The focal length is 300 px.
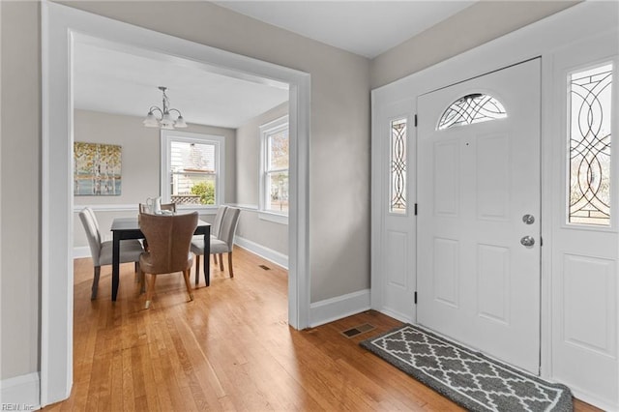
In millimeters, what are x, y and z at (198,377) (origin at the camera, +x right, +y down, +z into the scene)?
(-702, 1088, 1900)

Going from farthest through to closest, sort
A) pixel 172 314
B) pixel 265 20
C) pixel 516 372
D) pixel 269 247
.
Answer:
pixel 269 247 → pixel 172 314 → pixel 265 20 → pixel 516 372

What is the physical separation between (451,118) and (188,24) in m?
2.06

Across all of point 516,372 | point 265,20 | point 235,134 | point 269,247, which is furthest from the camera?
point 235,134

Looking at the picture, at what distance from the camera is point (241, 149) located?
20.5ft

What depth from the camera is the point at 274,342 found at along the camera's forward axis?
2.36 meters

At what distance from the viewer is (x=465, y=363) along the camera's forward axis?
6.72 ft

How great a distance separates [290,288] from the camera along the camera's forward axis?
267 centimetres

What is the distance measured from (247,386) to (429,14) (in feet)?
9.58

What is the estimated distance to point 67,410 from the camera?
1602mm

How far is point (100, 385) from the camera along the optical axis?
1812 mm

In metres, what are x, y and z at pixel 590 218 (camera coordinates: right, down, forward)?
(1.59, 0.07, 1.70)

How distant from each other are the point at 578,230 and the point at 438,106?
128cm

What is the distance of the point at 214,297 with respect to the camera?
3.32m

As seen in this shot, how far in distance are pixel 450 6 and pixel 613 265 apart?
198 centimetres

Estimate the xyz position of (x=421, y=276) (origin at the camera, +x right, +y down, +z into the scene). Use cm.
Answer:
(98, 61, 262)

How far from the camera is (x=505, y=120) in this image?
79.8 inches

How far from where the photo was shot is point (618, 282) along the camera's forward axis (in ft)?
5.24

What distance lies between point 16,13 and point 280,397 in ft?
8.27

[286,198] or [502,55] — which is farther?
[286,198]

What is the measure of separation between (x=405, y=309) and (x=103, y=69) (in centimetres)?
408

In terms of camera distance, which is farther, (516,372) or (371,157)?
(371,157)

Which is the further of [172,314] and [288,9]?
[172,314]
